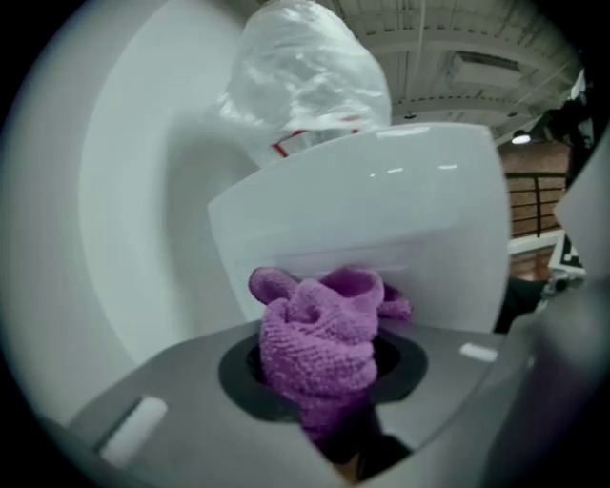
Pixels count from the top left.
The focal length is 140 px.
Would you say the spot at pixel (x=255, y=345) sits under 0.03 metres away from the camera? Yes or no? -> No
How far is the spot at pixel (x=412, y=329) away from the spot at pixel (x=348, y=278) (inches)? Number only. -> 2.0
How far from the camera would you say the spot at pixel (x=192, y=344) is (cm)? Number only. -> 5.5
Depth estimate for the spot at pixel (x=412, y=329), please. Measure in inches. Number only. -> 2.7
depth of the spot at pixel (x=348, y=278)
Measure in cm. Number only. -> 9.4
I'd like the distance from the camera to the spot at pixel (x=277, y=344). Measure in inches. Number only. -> 2.4
